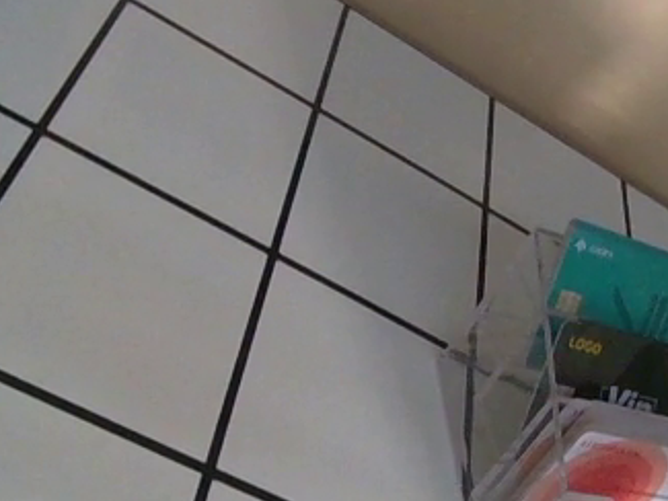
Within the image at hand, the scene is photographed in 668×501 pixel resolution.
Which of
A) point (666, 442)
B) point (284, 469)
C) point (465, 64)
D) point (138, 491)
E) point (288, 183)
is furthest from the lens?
point (465, 64)

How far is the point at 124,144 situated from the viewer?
1.034 feet

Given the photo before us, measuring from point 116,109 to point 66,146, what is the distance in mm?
33

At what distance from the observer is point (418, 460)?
299mm

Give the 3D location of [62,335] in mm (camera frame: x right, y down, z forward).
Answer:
(-86, 27, 252)

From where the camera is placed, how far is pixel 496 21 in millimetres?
500

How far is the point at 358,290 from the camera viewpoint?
1.104ft

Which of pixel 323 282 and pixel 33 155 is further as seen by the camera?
pixel 323 282

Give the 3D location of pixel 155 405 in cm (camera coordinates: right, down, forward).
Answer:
(-5.7, 5.0, 25.5)

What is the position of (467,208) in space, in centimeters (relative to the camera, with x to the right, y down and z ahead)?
(6.5, -2.0, 41.2)

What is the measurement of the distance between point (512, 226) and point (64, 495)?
27.4 centimetres

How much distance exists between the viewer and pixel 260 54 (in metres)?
0.40

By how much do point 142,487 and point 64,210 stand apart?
104 mm

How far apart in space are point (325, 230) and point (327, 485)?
0.380 feet

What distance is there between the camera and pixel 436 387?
0.33 meters

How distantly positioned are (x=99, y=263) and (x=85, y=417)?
2.33 inches

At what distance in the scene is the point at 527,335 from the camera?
309 mm

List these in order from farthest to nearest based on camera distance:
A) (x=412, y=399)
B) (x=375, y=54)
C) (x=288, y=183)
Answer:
(x=375, y=54) → (x=288, y=183) → (x=412, y=399)

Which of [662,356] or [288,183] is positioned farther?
[288,183]

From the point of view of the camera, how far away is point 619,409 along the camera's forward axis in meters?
0.29

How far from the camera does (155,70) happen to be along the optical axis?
34.9 centimetres

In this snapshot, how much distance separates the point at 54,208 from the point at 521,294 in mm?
178

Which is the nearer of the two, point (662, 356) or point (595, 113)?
point (662, 356)
